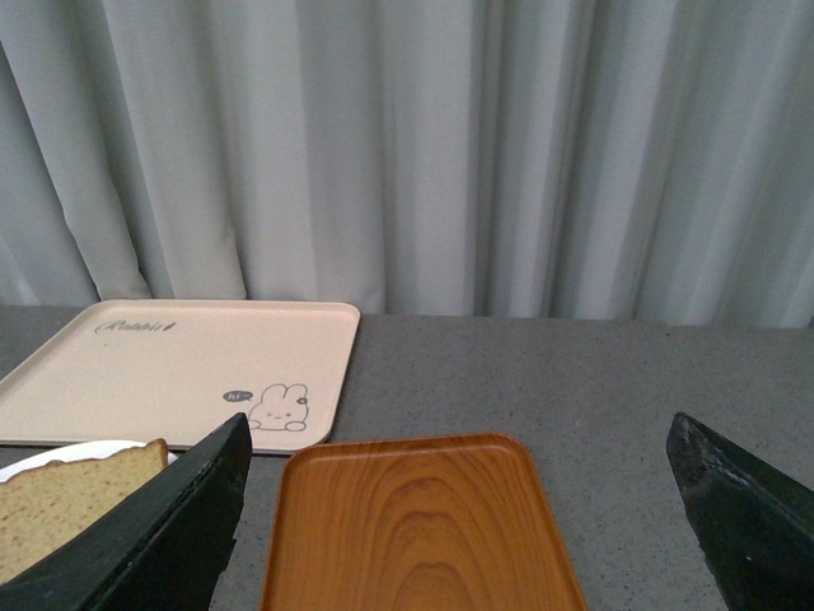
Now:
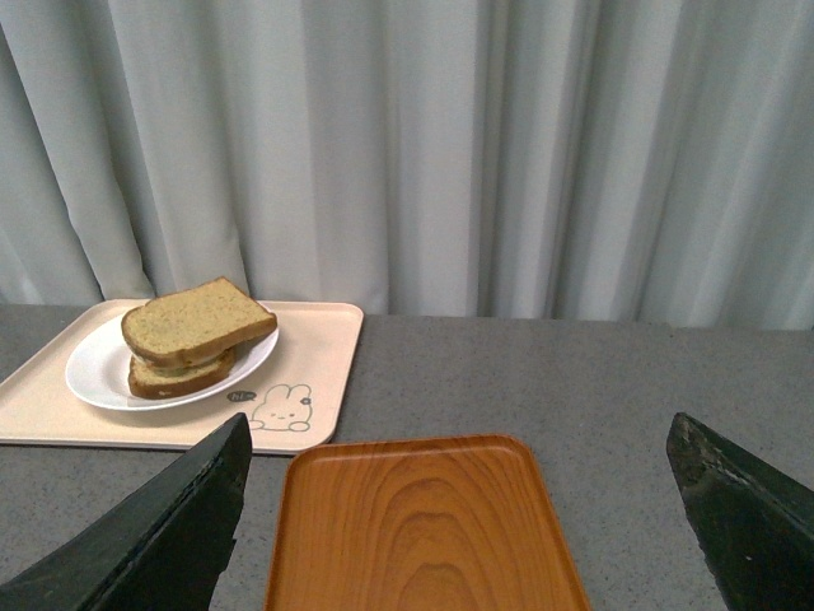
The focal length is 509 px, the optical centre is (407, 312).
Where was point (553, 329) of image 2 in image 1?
[550, 327]
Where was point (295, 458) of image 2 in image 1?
[292, 458]
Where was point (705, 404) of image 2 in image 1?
[701, 402]
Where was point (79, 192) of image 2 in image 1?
[75, 193]
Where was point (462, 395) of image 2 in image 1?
[458, 394]
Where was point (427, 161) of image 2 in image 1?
[423, 160]
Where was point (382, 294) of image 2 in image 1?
[378, 294]
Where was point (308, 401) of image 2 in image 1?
[304, 401]
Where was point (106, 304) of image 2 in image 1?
[102, 305]
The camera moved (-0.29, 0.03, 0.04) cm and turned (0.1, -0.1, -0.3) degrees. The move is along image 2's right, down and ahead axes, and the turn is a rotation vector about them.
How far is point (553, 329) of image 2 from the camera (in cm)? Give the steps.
Same point in image 1: (550, 327)
Lens distortion: small
With the camera's turn undone = (550, 327) rotated by (-0.1, 0.1, 0.3) degrees = (551, 329)
Disparity in x = 551 - 553 = -2 px, too small to triangulate
Depth by eye: about 67.2 cm
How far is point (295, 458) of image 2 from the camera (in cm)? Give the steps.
Same point in image 1: (292, 458)
Lens distortion: small
With the camera's turn undone = (292, 458) rotated by (-0.1, 0.1, 0.3) degrees = (292, 458)
Disparity in x = 292 - 295 = -3 px, too small to triangulate
Depth by eye: about 45.2 cm
